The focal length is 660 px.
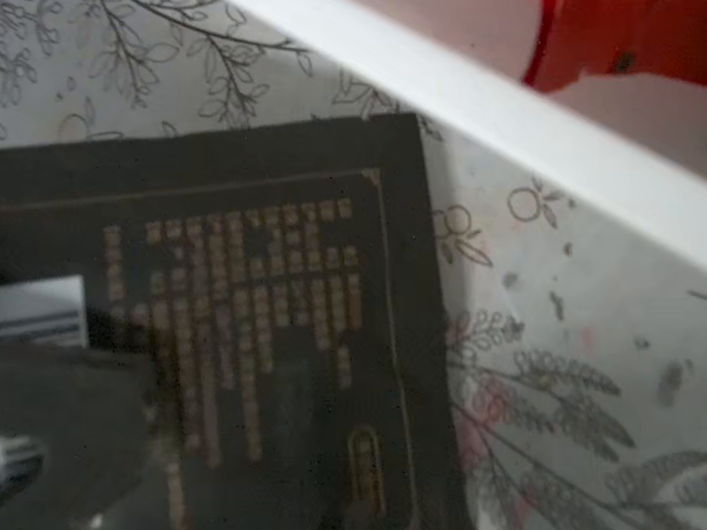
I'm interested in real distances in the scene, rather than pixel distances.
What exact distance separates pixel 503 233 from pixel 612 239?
0.019 meters

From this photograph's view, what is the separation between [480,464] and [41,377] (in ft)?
0.240

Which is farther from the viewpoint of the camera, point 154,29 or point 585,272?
point 154,29

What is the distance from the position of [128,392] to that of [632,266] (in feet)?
0.275

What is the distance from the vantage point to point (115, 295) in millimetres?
109

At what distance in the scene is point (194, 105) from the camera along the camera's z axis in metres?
0.148

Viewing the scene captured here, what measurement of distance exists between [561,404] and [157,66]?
0.110 m

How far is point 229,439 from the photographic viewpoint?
0.365 feet

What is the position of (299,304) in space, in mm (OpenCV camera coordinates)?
(-9, 5, 112)

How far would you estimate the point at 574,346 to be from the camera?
11.6cm

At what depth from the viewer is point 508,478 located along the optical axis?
0.121m

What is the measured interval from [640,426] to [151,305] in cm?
8.2

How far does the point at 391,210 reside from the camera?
0.117 metres

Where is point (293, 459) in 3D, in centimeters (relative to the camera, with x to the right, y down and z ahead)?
(-0.9, 2.8, 11.3)

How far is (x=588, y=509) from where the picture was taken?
116mm

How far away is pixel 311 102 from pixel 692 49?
2.95 inches

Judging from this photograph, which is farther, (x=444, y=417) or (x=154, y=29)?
(x=154, y=29)

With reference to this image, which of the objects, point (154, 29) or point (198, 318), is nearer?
point (198, 318)

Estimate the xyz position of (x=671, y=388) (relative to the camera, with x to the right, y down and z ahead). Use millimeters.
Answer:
(53, 19, 111)

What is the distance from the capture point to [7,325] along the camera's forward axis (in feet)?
0.350

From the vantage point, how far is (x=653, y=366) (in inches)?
4.39
